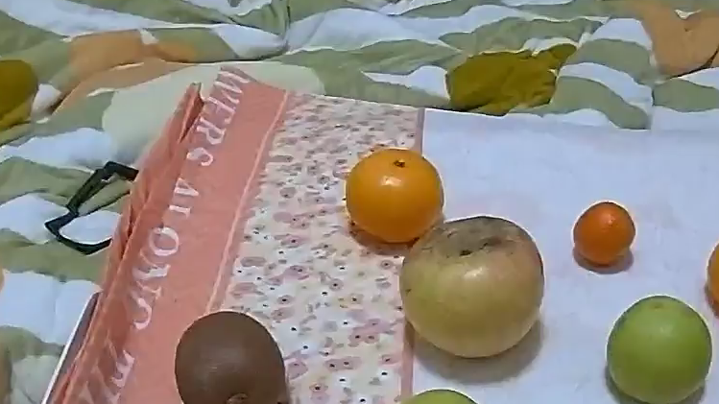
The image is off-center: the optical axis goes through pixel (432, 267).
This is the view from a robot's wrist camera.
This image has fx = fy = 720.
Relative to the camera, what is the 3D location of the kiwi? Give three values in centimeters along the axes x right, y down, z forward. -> (-9.1, 3.6, 32.3)
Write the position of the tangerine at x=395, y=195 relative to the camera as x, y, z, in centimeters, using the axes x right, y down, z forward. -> (-1.9, -5.5, 41.2)
